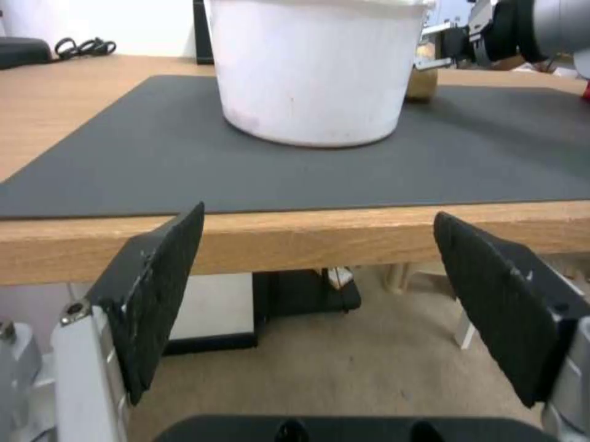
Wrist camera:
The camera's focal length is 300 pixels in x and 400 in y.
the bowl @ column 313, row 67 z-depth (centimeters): 24.2
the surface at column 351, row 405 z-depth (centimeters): 97.8
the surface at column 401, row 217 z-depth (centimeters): 21.0
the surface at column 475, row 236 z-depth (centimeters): 10.3
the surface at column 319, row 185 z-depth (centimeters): 23.2
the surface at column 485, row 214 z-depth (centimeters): 22.1
